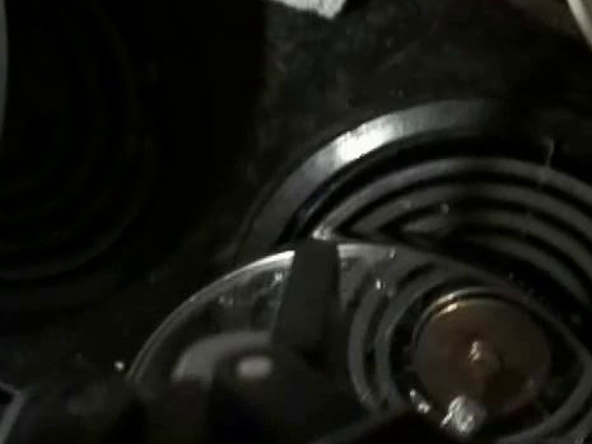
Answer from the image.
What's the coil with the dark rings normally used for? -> heating pots and pans
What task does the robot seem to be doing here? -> moving a lid on a stove
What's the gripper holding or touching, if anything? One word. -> lid
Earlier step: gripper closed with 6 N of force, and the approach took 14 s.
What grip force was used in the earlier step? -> 6 N
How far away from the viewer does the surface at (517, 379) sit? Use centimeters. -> approx. 41.6 centimeters
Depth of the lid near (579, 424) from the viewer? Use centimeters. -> approx. 41.9 centimeters
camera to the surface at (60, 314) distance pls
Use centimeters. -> approx. 44.3 centimeters
